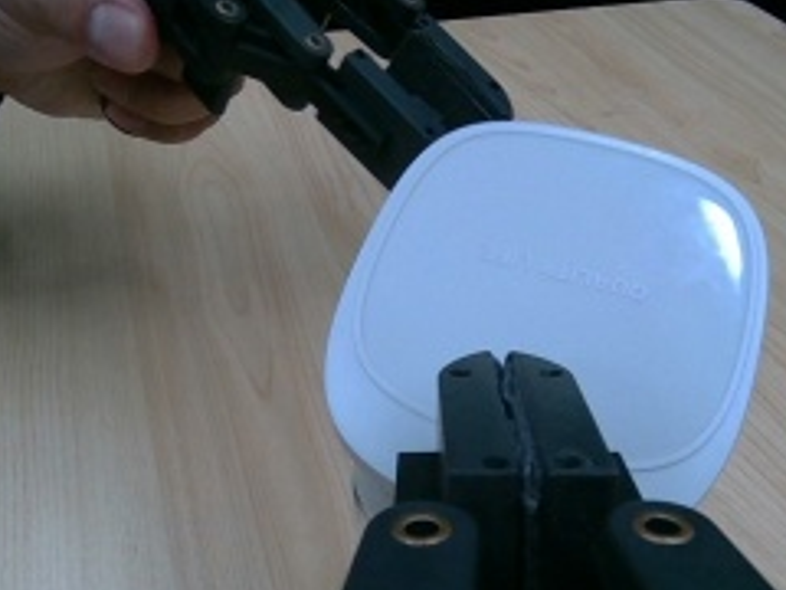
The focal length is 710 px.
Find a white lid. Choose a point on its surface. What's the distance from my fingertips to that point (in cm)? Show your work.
Where the fingertips would meet: pixel (496, 418), depth ≈ 11.2 cm
White lid: pixel (564, 247), depth ≈ 13.6 cm
Ahead = object depth - fingertip depth = 13.6 - 11.2 = 2.4 cm
Right of the fingertips ≈ 1.5 cm
Down from the fingertips ≈ -3.1 cm
Total distance = √(ahead² + right² + down²) = √(2.4² + 1.5² + (-3.1)²) = 4.2 cm
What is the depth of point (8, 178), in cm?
35.1
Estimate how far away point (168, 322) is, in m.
0.291
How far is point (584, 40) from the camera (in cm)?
50.8
